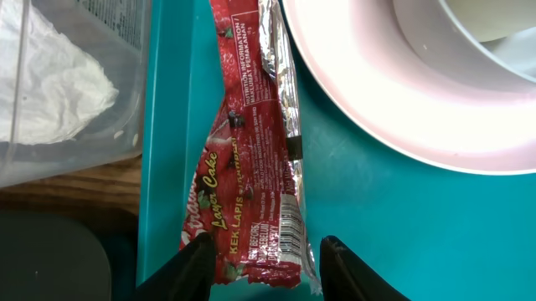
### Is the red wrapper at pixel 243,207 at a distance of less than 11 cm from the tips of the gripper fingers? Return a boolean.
True

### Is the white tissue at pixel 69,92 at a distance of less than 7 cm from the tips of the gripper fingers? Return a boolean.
False

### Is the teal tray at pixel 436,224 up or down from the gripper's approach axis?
Down

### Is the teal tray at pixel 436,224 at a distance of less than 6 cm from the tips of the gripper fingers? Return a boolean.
False

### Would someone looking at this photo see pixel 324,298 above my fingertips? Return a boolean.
False

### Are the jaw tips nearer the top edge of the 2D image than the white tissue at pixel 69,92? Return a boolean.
False

